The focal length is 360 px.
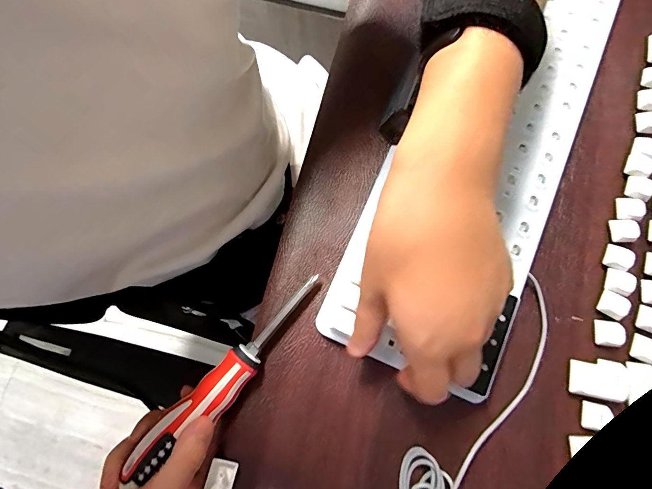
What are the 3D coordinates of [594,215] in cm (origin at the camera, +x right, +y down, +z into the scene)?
(21.9, -2.4, 29.3)

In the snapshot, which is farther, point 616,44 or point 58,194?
point 616,44

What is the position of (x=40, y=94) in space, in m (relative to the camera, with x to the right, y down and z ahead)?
(-0.120, -0.063, 0.151)

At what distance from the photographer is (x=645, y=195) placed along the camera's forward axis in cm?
28.5

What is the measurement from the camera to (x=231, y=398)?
243 mm

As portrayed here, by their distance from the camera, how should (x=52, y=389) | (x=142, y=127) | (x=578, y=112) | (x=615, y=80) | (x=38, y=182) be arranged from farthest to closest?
(x=52, y=389)
(x=615, y=80)
(x=578, y=112)
(x=142, y=127)
(x=38, y=182)

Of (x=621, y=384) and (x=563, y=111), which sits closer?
(x=621, y=384)

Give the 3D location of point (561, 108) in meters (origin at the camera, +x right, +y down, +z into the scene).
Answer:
(0.191, -0.110, 0.292)

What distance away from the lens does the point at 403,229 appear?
0.173 m

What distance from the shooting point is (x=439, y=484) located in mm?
243

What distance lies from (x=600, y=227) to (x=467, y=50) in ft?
0.691

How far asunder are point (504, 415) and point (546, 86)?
262mm

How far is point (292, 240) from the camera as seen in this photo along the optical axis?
291 mm

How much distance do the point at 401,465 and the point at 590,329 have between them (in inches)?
6.82

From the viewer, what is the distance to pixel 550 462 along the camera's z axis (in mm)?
255

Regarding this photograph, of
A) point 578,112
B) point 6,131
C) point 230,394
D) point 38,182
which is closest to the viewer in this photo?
point 6,131

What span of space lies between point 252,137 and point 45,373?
1.034 metres

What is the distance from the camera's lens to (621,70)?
32.4cm

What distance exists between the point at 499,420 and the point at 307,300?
16.4 cm

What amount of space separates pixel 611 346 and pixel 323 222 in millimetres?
230

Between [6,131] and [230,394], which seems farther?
[230,394]

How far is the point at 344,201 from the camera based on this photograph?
0.979 ft

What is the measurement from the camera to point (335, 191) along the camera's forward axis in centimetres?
30.1
